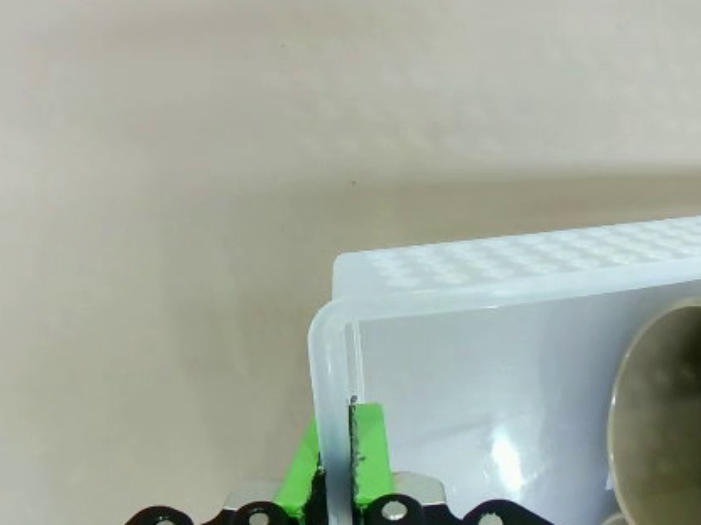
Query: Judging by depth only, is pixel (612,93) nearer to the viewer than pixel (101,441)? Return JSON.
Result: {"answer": true}
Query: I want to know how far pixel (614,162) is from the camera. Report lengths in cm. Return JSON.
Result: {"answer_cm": 20.7}
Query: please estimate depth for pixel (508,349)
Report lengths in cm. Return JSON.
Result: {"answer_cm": 22.2}
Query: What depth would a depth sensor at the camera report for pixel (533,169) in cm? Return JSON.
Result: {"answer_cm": 20.8}
